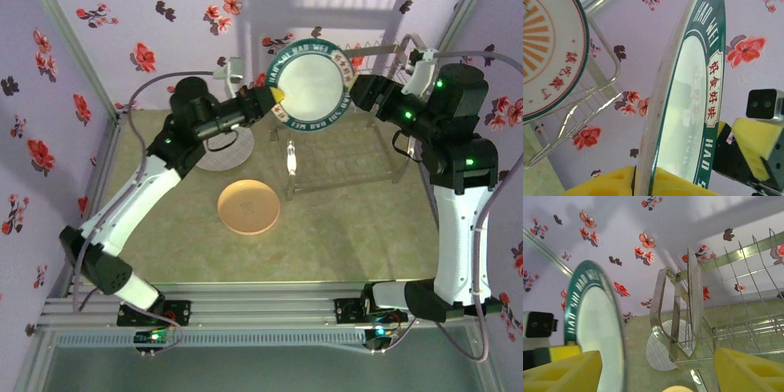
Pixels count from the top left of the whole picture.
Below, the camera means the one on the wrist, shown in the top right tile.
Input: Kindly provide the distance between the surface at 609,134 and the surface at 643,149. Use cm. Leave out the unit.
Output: 68.0
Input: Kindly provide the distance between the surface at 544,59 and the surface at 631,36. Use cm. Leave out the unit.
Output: 49.1
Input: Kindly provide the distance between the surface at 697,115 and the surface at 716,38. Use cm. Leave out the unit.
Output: 6.5
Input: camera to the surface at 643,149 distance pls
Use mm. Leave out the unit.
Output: 56
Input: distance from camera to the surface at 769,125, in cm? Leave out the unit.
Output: 20.3
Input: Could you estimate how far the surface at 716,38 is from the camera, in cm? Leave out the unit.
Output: 16.4
